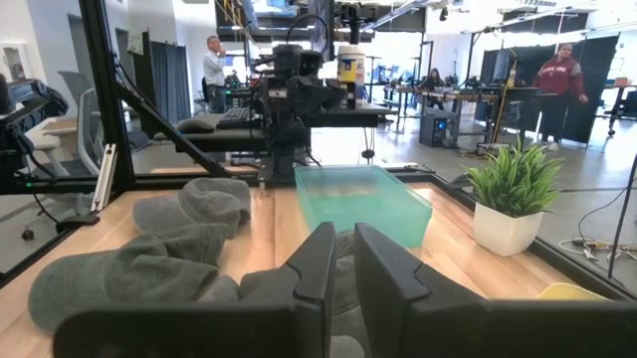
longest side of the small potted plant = 16.5 centimetres
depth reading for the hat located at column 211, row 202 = 48.4 centimetres
